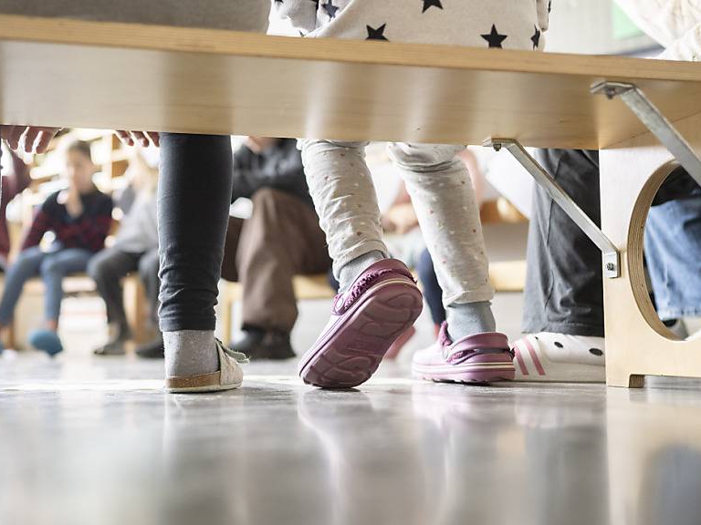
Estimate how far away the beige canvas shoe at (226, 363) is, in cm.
91.7
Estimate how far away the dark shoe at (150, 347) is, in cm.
262.1
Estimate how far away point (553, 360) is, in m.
1.162
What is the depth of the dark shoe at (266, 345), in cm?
257.8
